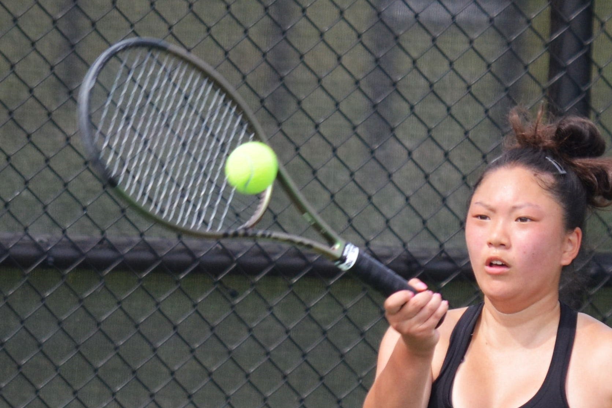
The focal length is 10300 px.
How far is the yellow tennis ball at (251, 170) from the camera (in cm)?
1393.7
